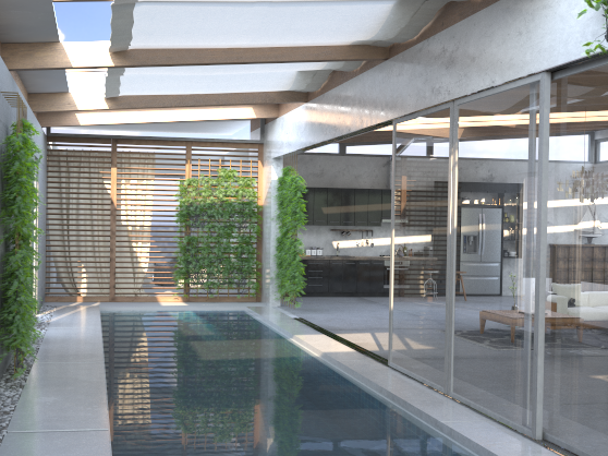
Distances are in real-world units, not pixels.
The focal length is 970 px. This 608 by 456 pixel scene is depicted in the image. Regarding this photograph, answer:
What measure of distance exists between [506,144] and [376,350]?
15.8 ft

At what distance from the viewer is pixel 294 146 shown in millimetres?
15874

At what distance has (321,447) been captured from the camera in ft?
23.2

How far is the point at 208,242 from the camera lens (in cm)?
1844

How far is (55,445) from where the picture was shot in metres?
6.66

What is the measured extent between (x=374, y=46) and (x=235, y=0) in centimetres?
274

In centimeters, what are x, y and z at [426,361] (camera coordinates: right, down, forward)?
(121, 132, 954)

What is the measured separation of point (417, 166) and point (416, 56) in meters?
1.13

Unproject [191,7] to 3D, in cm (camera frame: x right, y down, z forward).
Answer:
(-102, -198, 872)

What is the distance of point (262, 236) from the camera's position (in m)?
18.8

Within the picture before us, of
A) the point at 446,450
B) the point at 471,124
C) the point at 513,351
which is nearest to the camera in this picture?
the point at 446,450

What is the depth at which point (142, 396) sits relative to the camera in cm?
897

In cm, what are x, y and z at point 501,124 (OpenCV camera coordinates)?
(161, -84, 788)

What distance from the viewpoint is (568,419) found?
6.87 meters

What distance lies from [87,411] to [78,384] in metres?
1.32

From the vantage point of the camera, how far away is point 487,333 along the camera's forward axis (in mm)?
8081

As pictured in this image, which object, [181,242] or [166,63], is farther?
[181,242]

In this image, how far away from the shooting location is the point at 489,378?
8024mm

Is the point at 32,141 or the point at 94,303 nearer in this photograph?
the point at 32,141

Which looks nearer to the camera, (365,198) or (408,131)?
(408,131)

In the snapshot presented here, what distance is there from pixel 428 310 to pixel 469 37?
266 cm

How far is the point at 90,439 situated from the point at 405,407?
3.02m

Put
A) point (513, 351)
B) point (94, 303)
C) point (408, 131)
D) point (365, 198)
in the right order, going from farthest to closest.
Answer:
point (365, 198)
point (94, 303)
point (408, 131)
point (513, 351)
